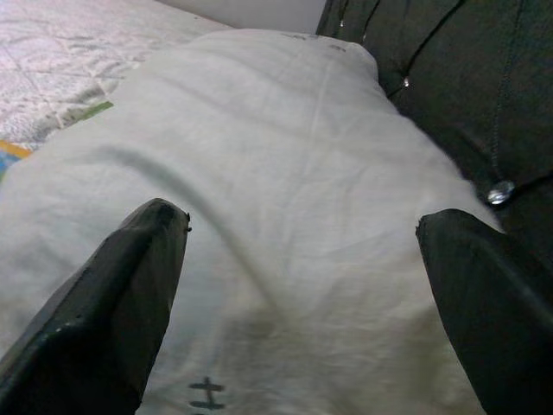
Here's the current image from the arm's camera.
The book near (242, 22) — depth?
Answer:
I don't see a book.
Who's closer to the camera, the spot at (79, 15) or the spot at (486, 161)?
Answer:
The spot at (486, 161).
